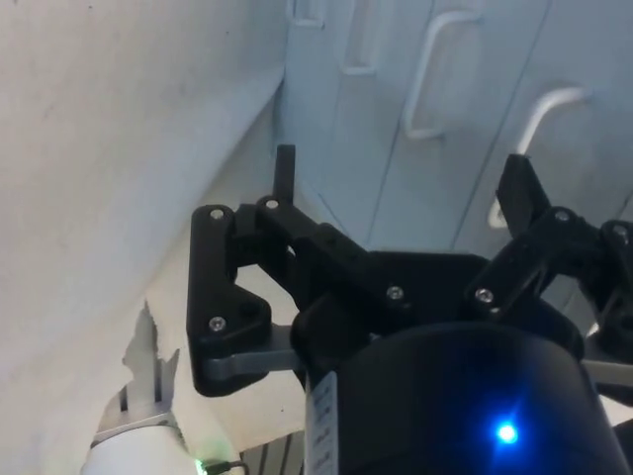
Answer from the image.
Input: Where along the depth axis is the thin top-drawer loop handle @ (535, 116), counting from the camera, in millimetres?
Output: Around 247 mm
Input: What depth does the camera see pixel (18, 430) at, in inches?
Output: Around 25.5 in
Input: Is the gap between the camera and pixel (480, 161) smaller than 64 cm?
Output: Yes
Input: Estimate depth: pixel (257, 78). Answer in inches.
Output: Around 19.6 in
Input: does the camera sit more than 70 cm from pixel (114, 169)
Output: No
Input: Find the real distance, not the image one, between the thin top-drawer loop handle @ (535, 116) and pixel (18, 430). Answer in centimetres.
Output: Around 62.4 cm
